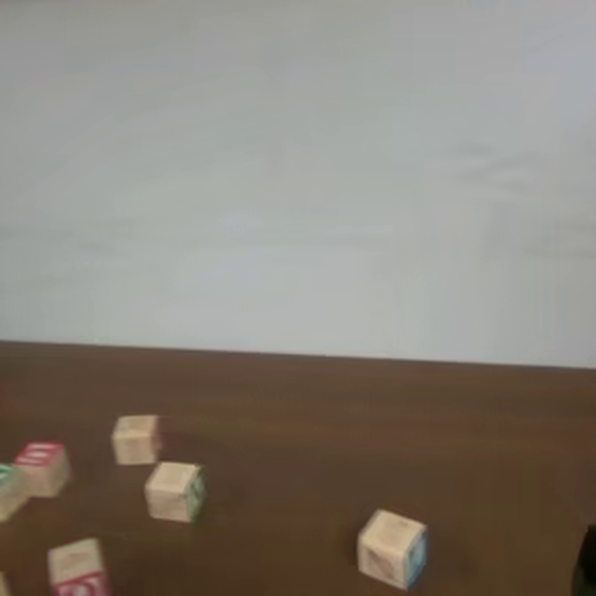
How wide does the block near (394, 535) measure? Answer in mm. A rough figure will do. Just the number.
42
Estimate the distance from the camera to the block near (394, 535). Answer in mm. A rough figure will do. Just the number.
403
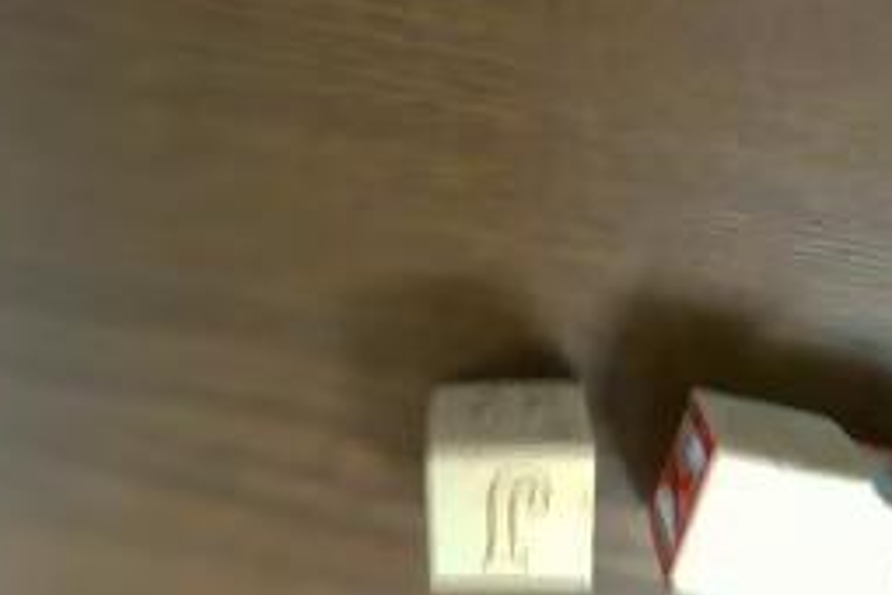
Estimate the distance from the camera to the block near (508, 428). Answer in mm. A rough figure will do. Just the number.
214
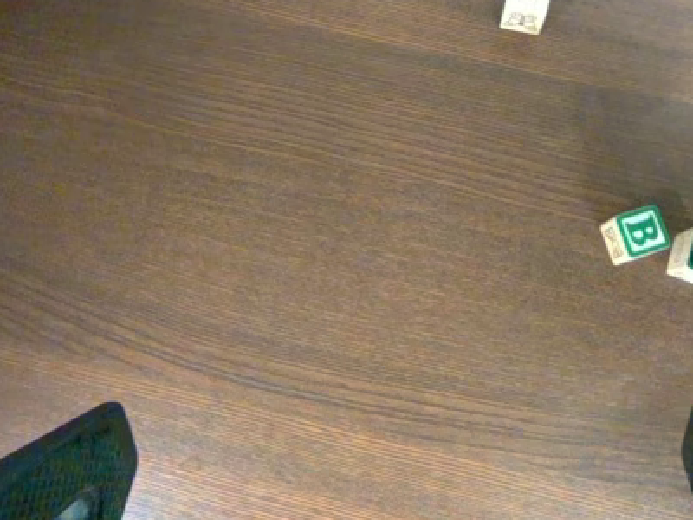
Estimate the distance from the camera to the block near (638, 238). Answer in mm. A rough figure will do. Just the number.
368
